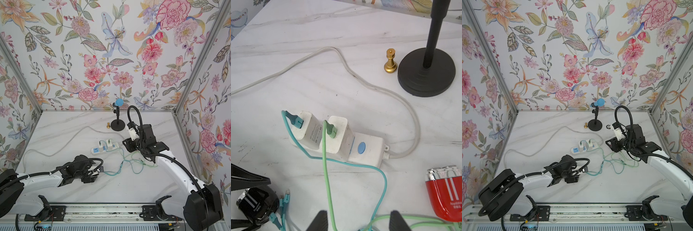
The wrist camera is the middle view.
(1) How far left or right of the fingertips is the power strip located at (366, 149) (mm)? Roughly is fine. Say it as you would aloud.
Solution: right thirteen millimetres
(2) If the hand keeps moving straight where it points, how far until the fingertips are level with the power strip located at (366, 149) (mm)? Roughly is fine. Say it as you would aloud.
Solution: one hundred sixty-eight millimetres
